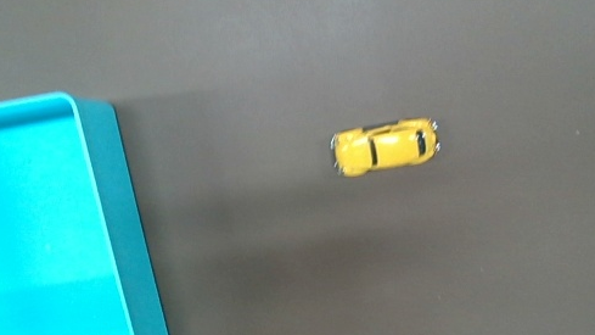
Prompt: Report the longest visible dimension of the yellow beetle car.
Response: 4.2 in.

Prompt: Let's figure out how wide the yellow beetle car is.
Response: 1.8 in.

